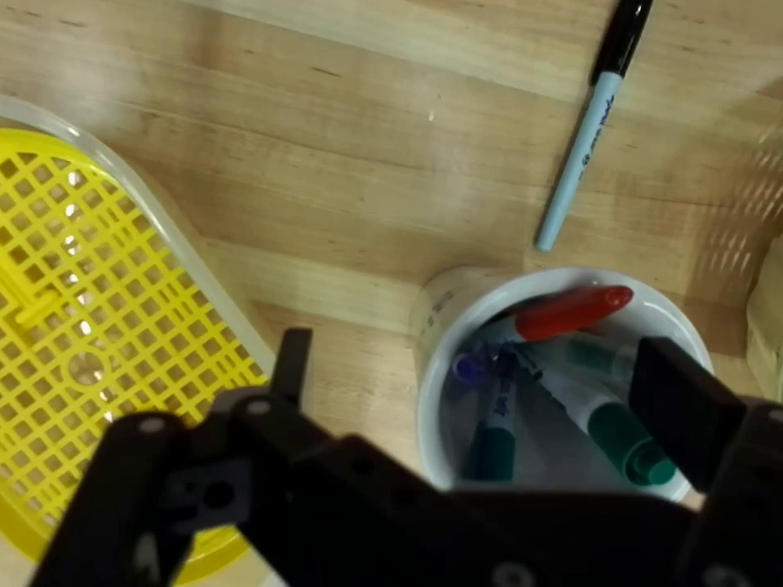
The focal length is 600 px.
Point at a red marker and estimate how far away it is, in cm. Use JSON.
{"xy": [573, 312], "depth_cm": 16.8}
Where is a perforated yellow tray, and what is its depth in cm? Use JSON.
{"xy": [33, 342], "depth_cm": 29.1}
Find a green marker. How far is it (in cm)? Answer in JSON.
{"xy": [620, 436], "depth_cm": 18.0}
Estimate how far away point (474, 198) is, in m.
0.298
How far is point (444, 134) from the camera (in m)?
0.292
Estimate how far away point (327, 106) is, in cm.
28.8
